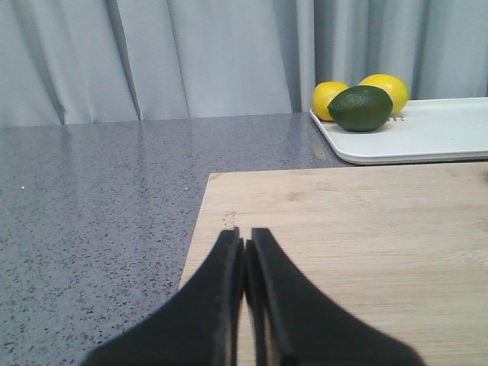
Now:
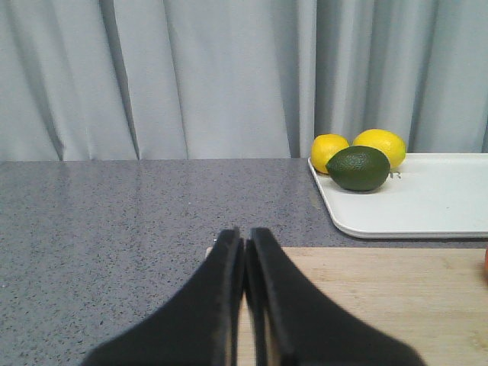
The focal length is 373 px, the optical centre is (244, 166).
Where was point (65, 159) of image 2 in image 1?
[66, 123]
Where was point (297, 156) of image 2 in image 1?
[299, 111]
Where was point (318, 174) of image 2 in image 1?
[321, 121]
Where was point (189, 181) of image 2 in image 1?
[191, 134]
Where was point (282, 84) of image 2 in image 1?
[280, 36]
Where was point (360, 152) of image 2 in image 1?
[361, 90]
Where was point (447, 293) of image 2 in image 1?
[454, 193]
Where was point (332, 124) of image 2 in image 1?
[333, 76]
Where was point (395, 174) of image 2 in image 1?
[398, 118]
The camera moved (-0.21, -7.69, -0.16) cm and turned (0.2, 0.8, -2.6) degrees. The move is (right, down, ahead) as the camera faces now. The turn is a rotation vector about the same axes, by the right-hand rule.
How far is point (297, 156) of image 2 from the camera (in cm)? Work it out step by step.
Match in image 1: (299, 111)
Lens distortion: small
Without the rotation = (299, 111) rotated by (-0.2, -0.8, 2.6) degrees = (296, 115)
Shift in y = 115 - 156 = -41 px
Pixels from centre = 115 - 166 = -51 px
Depth = (focal length · move down - pixels from centre · move ahead) / shift = (373 · (-7.69) - (-51) · (-0.16)) / (-41) = (-2868.37 - 8.16) / (-41) = -2876.53 / (-41) = 70.2 cm
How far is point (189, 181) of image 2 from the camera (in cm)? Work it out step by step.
Match in image 1: (191, 134)
Lens distortion: small
Without the rotation = (191, 134) rotated by (-0.2, -0.8, 2.6) degrees = (187, 133)
Shift in y = 133 - 181 = -48 px
Pixels from centre = 133 - 166 = -33 px
Depth = (focal length · move down - pixels from centre · move ahead) / shift = (373 · (-7.69) - (-33) · (-0.16)) / (-48) = (-2868.37 - 5.28) / (-48) = -2873.65 / (-48) = 59.9 cm
